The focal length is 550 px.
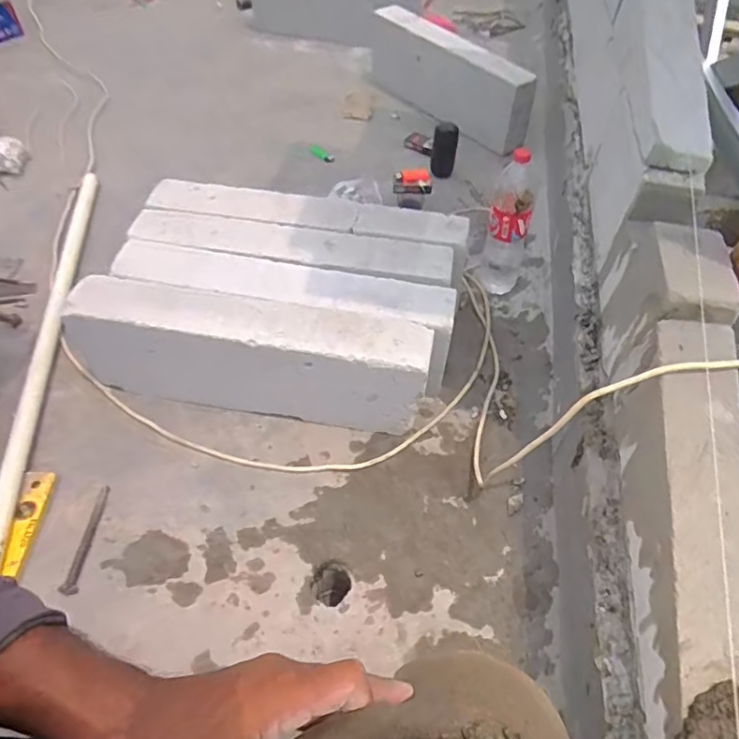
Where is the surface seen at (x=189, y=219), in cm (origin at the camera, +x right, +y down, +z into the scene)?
(-33.1, -27.4, 108.7)

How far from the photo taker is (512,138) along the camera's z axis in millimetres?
1549

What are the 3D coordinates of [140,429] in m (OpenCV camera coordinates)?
(-0.401, 0.110, 1.002)

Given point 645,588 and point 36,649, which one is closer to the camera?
point 36,649

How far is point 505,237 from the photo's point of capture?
1148mm

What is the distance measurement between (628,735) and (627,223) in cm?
74.4

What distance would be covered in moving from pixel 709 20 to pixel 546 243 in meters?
0.885

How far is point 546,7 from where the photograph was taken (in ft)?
7.374

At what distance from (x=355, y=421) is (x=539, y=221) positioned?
0.749m

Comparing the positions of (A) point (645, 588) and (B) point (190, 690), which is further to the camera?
(A) point (645, 588)

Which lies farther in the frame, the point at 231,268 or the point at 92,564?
the point at 231,268

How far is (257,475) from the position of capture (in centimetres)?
95.7

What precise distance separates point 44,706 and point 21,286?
1147 millimetres

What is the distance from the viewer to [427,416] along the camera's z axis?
104.1cm

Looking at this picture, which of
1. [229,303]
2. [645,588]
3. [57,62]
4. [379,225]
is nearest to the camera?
[645,588]

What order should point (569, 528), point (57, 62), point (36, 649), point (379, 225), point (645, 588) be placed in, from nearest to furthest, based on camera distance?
point (36, 649) → point (645, 588) → point (569, 528) → point (379, 225) → point (57, 62)

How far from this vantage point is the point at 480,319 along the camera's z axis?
1209 millimetres

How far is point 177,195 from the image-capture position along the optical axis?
1132 mm

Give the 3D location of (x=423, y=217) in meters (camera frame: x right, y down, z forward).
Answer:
(0.111, -0.296, 1.118)

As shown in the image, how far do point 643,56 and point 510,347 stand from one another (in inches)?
21.66

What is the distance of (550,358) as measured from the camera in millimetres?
1094

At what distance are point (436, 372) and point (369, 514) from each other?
29.2 cm

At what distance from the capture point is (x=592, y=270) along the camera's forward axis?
103.2 cm
